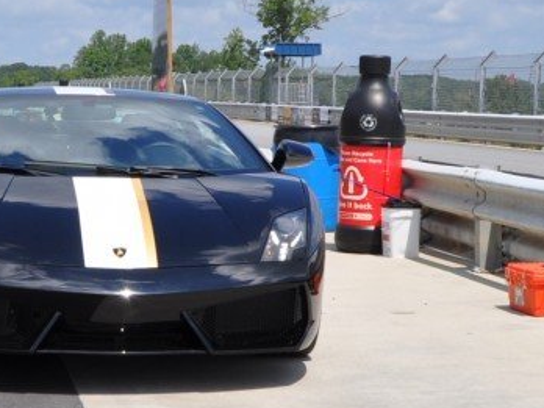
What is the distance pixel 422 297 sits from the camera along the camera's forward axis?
872 centimetres

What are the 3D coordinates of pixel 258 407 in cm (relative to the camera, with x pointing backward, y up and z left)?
(-568, -82, 5)

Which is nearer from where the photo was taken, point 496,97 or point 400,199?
point 400,199

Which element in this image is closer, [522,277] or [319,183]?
[522,277]

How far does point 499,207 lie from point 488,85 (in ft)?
71.8

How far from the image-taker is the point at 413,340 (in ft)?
23.8

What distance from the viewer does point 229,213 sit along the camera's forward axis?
20.2 ft

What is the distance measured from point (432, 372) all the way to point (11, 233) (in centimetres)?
200

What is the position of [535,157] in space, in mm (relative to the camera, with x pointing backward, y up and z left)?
(-24541, 828, -4644)

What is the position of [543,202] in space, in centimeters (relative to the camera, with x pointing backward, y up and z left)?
(-887, 1, -173)

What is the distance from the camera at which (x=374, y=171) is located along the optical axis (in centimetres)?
1128

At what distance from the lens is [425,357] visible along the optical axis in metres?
6.77

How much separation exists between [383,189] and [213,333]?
568 centimetres

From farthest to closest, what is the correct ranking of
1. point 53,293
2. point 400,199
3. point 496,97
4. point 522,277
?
1. point 496,97
2. point 400,199
3. point 522,277
4. point 53,293

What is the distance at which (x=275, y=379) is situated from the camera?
6236 millimetres

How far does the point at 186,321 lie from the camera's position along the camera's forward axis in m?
5.67

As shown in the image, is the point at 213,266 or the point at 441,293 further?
the point at 441,293

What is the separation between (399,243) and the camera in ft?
35.3

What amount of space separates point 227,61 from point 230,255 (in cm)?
7362

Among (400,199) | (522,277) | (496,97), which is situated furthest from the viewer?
(496,97)

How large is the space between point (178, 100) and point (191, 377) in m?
1.94

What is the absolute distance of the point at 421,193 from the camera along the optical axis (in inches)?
443

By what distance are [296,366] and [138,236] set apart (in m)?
1.12
